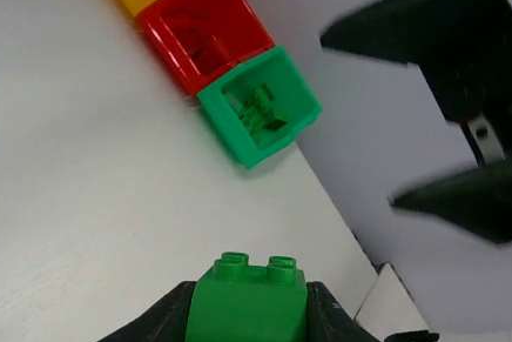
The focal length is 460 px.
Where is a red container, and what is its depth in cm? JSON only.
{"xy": [202, 26], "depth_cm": 66.7}
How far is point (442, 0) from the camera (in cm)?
19.0
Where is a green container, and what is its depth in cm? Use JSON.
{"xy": [260, 104], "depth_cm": 69.2}
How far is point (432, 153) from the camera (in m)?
0.739
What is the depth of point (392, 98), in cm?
73.0
